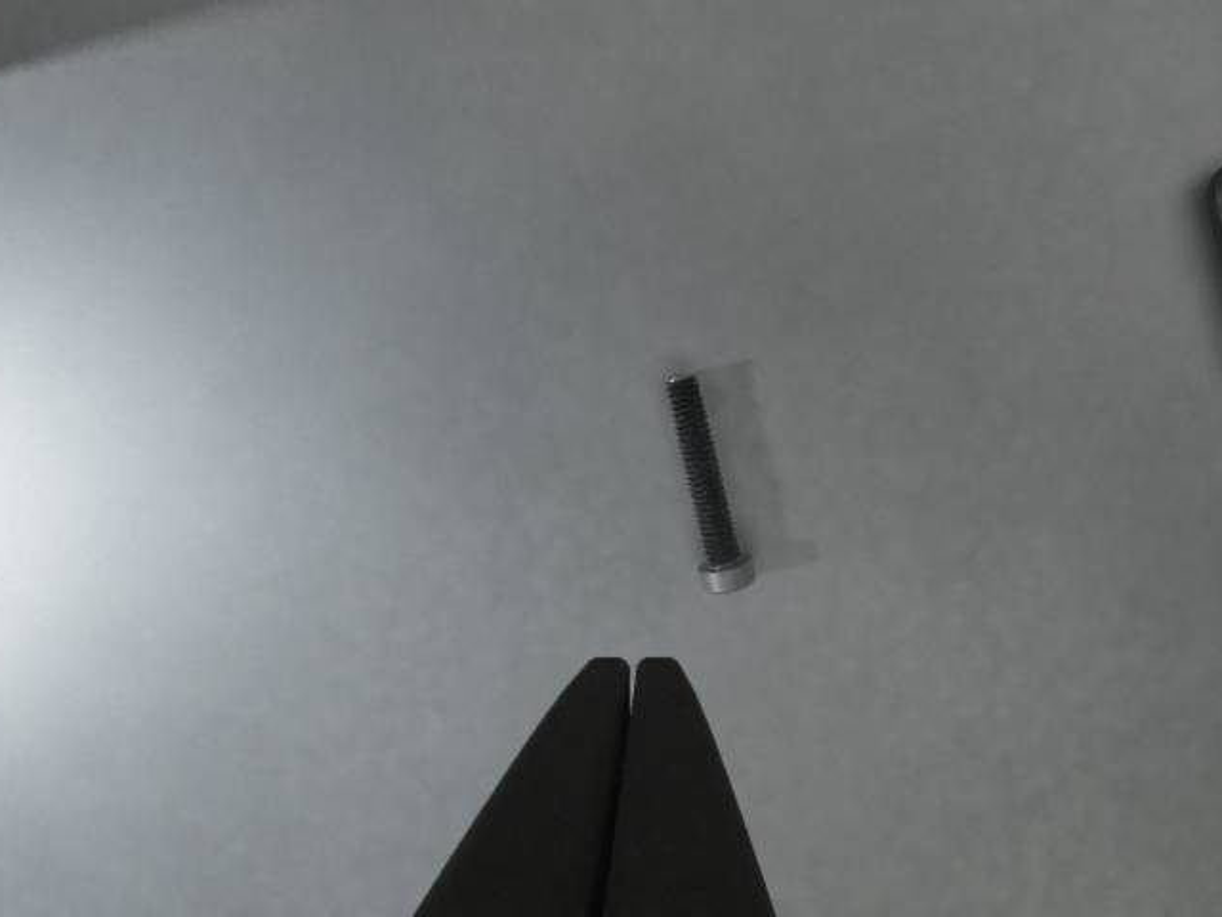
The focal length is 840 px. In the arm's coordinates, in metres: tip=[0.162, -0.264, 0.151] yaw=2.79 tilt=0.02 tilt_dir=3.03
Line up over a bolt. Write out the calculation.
Bolt: at (709, 491)
Spot straight below the gripper: (644, 494)
Offset right in the image ≈ 0.020 m
Offset up in the image ≈ 0.002 m
Image right, in the arm's axes = (cos(yaw), sin(yaw)) = (cos(2.79), sin(2.79)) = (-0.939, 0.344)
Image up, in the arm's axes = (-sin(yaw), cos(yaw)) = (-0.344, -0.939)
Move = offset right × image right + offset up × image up = 0.020 × (-0.939, 0.344) + 0.002 × (-0.344, -0.939) = (-0.019, 0.005) m
Goal = tip + move = (0.162, -0.264) + (-0.019, 0.005) = (0.143, -0.259) m
Distance to move = √((-0.019)² + 0.005²) = 0.01965 m
Already lined up (within 0.02 m)? 0.01965 < 0.02, so yes
